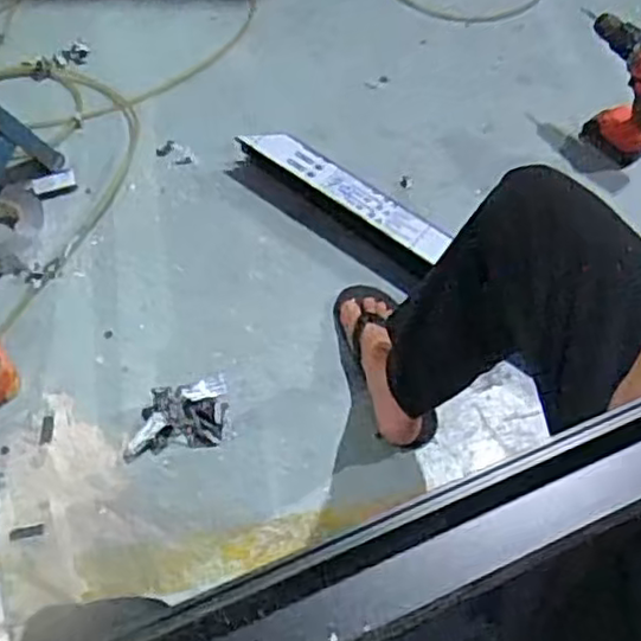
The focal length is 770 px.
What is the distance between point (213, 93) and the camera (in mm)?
1445

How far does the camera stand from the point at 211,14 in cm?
162.3

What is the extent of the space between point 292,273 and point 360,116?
391 mm

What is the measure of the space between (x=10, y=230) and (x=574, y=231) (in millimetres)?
920

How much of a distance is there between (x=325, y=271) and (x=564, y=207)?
570 millimetres

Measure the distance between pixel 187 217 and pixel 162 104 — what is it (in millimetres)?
265

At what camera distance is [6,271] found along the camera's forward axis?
1.24 metres

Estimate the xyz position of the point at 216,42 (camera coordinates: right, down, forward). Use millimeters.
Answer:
(-228, -609, 1655)

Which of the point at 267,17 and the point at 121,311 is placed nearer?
the point at 121,311

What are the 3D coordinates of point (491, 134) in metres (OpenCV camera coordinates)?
(0.328, -0.358, 1.453)

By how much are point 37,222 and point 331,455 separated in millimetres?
629

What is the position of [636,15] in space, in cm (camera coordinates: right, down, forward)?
(71.3, -68.6, 168.5)

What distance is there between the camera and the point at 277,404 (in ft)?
3.74

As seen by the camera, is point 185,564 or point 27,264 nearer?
point 185,564

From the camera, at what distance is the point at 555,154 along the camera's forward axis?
142.3 centimetres

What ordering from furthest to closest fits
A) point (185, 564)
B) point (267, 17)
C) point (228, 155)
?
point (267, 17), point (228, 155), point (185, 564)

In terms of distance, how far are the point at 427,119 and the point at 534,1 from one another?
49.1cm

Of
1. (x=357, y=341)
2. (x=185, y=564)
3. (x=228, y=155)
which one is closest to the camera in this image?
(x=185, y=564)

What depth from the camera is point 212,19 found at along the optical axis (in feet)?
5.34

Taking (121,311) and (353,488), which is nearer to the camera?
(353,488)

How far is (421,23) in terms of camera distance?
1617 mm

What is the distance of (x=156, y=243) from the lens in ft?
4.26

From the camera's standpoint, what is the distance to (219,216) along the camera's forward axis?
4.332ft
